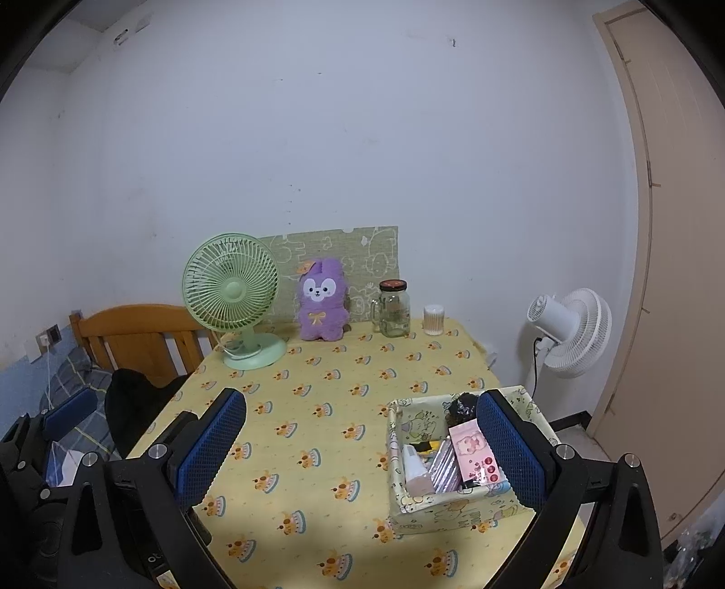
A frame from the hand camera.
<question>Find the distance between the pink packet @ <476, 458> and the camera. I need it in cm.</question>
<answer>25.5 cm</answer>
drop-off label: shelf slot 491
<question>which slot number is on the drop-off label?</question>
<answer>the label says slot 491.</answer>
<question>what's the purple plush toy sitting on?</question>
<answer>the table with the yellow cloth</answer>
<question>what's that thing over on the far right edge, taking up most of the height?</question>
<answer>it's a pinkish-beige door in a frame.</answer>
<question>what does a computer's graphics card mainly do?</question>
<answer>it handles drawing images and video so they can be shown on a screen.</answer>
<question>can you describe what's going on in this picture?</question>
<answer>it's a room with pale walls and a table covered in a yellow patterned cloth, with a fan, a plush toy, a glass jar and a box of odds and ends on it. there's a wooden headboard on the left and a door on the right, and dark gripper jaws with blue pads reach in from the bottom.</answer>
